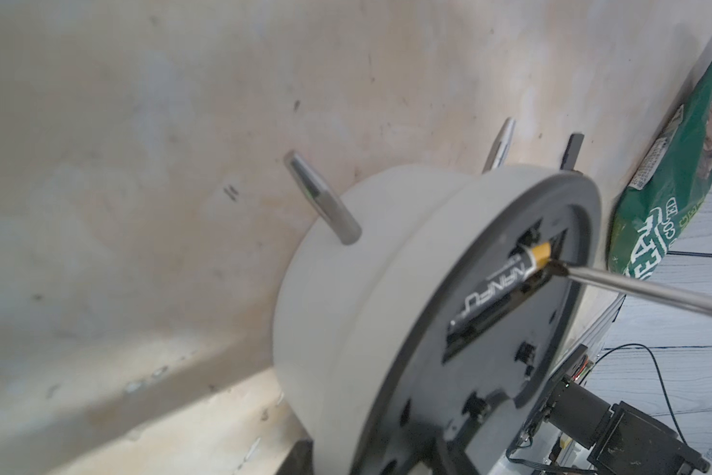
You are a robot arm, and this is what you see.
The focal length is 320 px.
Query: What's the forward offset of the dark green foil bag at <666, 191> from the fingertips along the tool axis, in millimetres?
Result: Roughly 240 mm
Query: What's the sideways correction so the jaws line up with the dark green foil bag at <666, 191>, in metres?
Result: 0.284 m right
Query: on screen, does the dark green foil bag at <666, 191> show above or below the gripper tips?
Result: Above
